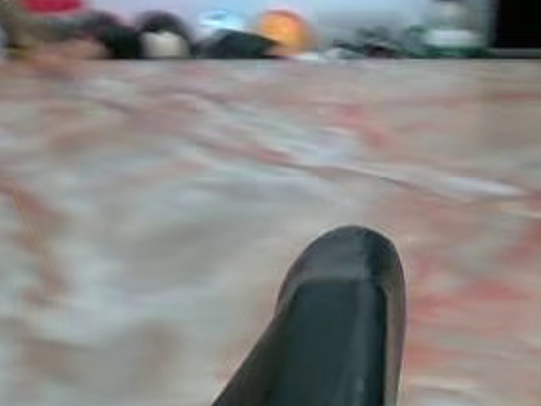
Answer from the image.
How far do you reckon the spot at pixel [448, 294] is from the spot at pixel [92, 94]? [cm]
56.2 cm
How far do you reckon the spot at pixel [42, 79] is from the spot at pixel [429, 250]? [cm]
60.3 cm
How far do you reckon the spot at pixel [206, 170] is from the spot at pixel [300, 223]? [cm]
12.0 cm
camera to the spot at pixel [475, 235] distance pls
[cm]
45.5 cm
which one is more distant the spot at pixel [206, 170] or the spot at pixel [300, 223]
the spot at pixel [206, 170]
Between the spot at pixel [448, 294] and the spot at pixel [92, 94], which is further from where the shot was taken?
the spot at pixel [92, 94]
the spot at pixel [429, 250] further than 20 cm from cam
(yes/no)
yes
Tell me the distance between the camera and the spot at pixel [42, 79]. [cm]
90.9 cm
